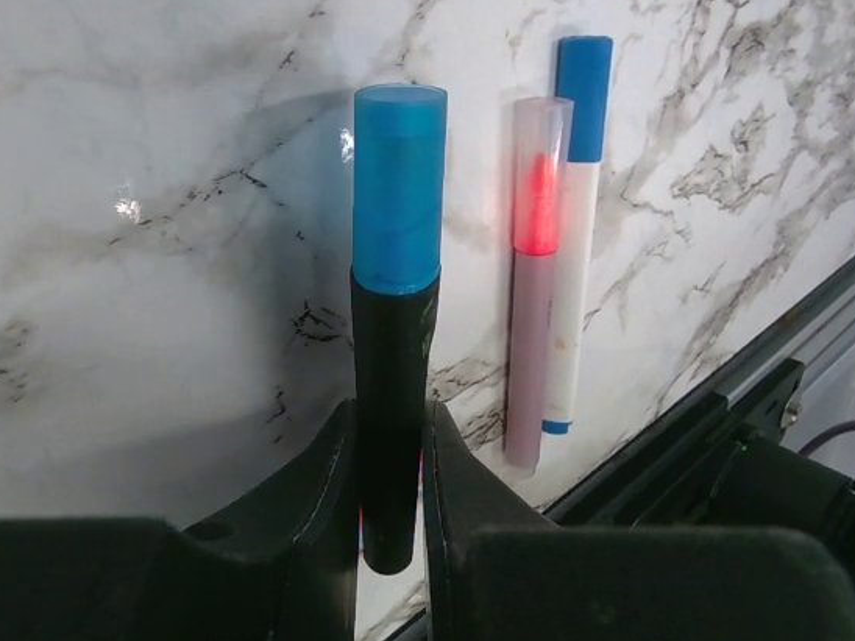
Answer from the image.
Does the bright blue cap at column 401, row 119 stretch wider than 1.3 in?
Answer: no
